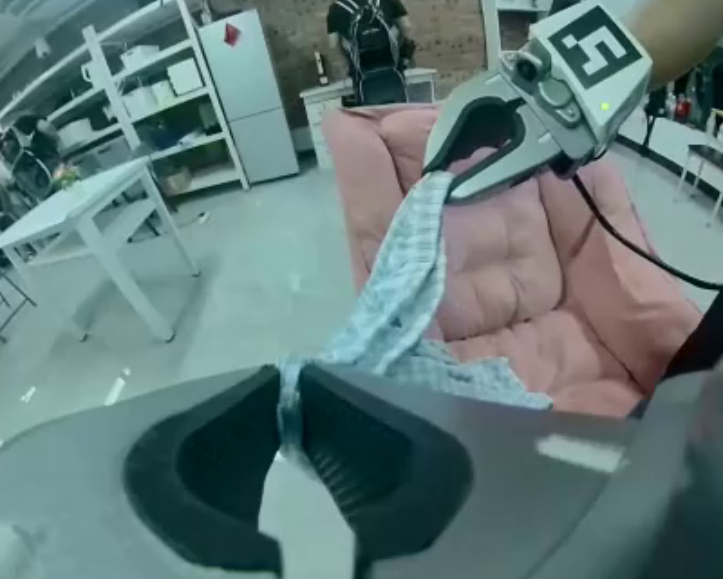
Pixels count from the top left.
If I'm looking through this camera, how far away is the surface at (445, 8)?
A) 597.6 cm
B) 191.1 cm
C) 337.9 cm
B) 191.1 cm
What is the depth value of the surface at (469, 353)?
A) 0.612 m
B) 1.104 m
A) 0.612 m
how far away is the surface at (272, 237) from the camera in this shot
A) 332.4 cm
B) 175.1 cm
B) 175.1 cm
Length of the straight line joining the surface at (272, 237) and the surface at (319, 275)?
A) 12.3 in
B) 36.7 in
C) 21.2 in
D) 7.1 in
C) 21.2 in
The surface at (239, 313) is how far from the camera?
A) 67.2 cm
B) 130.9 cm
B) 130.9 cm
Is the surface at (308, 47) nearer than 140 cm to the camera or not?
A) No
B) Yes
A) No
